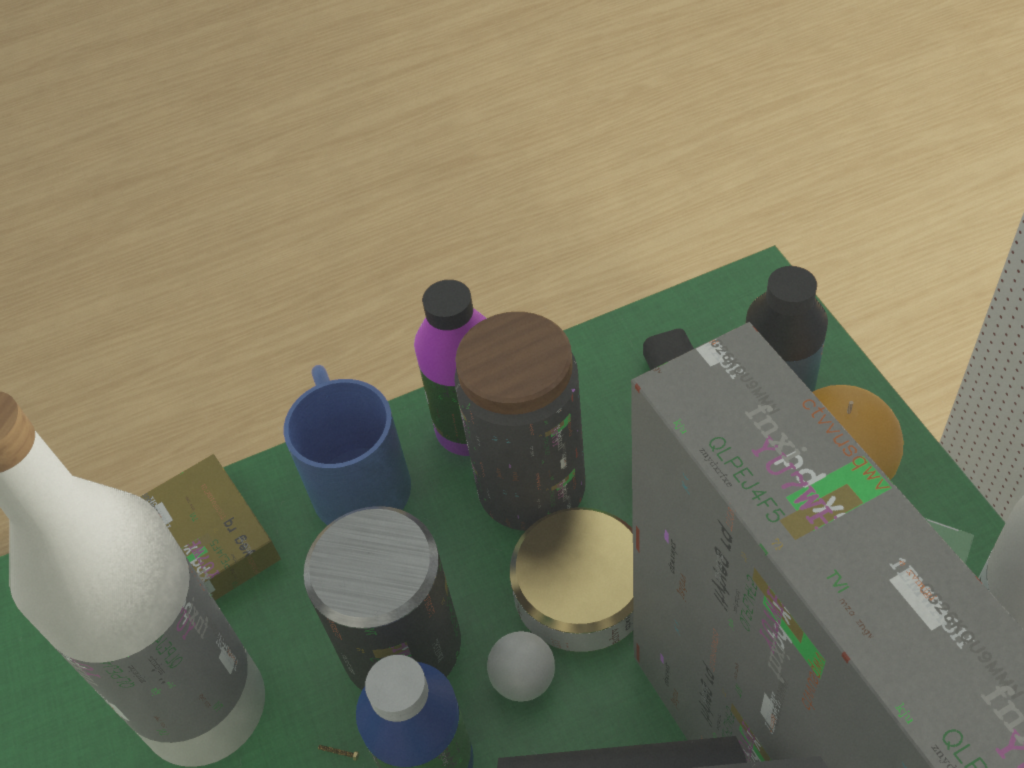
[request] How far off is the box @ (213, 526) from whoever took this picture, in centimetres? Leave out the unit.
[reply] 75.5
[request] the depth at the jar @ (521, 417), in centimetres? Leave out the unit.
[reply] 66.0
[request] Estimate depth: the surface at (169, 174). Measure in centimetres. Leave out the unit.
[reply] 194.1
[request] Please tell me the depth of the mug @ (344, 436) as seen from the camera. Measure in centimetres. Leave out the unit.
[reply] 79.4
